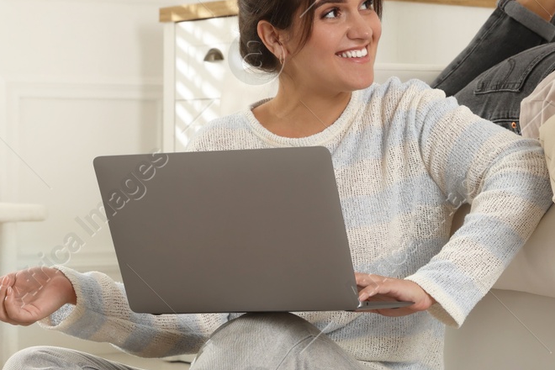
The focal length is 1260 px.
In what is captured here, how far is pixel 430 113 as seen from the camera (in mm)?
1639

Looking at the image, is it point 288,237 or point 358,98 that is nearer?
point 288,237

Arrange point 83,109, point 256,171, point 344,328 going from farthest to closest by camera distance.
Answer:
point 83,109
point 344,328
point 256,171

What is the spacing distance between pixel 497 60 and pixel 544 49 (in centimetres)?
14

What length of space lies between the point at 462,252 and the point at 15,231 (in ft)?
6.48

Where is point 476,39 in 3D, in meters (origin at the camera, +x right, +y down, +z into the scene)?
(0.33, -0.24, 2.11)

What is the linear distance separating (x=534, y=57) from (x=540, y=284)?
0.47m

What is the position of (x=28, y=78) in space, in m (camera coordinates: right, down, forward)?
(-0.70, -0.30, 3.69)

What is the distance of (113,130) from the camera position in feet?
12.5

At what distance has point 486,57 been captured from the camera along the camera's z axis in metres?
2.09

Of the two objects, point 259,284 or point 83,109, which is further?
point 83,109

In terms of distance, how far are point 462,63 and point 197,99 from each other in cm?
140

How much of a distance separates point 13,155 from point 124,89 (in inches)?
15.3

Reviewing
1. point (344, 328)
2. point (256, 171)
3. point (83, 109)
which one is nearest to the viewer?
point (256, 171)

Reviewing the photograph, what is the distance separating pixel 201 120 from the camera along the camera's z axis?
3.34 m

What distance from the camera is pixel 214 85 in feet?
10.9

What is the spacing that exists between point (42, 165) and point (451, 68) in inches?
73.1

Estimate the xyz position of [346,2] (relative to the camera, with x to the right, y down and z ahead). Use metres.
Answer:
(0.09, -0.24, 1.64)

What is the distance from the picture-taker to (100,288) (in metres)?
1.58

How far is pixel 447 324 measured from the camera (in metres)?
1.45

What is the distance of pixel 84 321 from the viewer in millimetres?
1566

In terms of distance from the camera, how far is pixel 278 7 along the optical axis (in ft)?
5.45

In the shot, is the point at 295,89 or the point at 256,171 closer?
the point at 256,171
